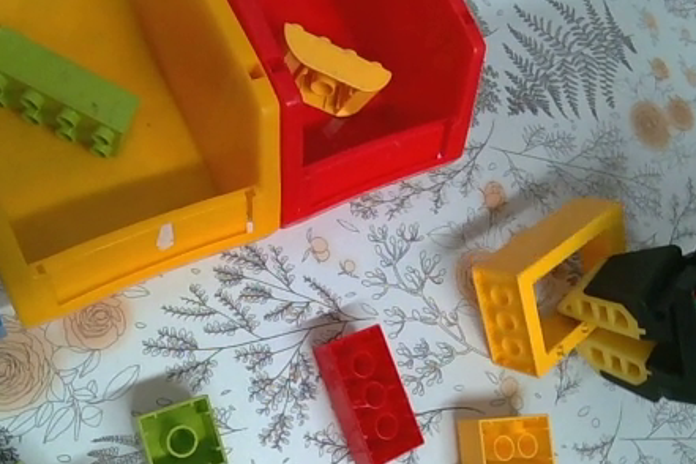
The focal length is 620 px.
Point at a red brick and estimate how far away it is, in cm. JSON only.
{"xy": [368, 395], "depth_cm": 30.3}
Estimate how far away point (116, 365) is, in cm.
27.7
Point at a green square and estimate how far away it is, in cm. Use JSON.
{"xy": [183, 437], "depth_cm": 26.4}
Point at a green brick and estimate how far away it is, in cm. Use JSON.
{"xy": [57, 90], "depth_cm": 26.0}
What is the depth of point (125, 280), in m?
0.256
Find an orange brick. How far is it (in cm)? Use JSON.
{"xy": [505, 445], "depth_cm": 32.8}
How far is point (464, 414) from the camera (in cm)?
34.4
